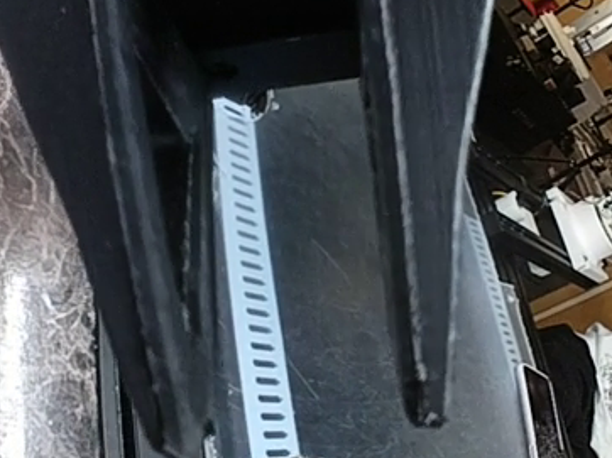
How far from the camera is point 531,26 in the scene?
13.036ft

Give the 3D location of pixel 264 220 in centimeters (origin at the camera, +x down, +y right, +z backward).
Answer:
(-0.6, -2.9, -40.1)

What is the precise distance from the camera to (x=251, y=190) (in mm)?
406

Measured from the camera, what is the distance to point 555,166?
12.631ft

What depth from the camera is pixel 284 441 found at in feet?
1.06

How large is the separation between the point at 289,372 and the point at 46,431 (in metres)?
0.16

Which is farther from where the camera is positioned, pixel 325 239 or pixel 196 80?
pixel 325 239

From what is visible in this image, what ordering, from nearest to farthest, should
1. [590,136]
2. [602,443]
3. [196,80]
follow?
[196,80] < [602,443] < [590,136]

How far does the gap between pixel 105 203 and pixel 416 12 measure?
0.04 meters

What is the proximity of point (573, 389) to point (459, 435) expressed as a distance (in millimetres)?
402

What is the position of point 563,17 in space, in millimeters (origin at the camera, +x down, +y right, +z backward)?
(-1829, 2232, -4469)

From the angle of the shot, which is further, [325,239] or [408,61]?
[325,239]

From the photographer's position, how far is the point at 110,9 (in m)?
0.07

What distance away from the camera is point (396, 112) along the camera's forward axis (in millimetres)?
65

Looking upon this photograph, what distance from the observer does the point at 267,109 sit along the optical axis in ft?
1.54

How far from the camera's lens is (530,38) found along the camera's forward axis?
3762 millimetres

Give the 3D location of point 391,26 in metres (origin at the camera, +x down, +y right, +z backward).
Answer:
(-0.024, 0.010, -0.064)

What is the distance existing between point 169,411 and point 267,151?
0.38 metres

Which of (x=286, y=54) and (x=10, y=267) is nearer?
(x=286, y=54)

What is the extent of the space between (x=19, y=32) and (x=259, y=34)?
5.3 centimetres

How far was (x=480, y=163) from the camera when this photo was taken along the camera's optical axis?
2.529 ft

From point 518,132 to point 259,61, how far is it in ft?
12.63

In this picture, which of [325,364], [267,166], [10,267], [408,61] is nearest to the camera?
[408,61]
